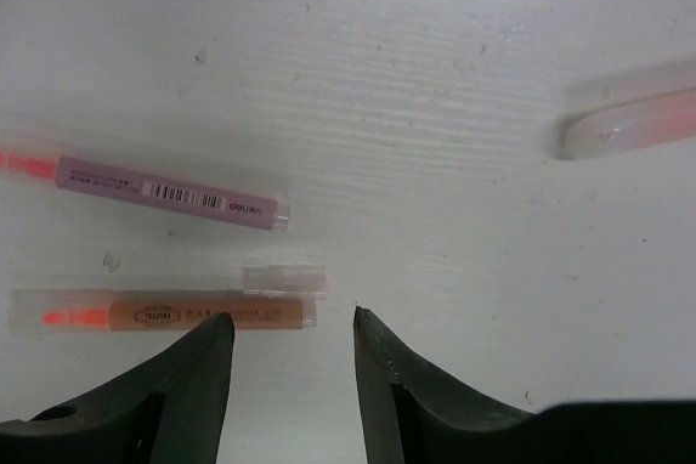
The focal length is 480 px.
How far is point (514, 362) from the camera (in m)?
0.219
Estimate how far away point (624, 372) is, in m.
0.227
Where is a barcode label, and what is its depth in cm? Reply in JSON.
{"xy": [157, 191], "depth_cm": 17.3}
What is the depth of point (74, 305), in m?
0.188
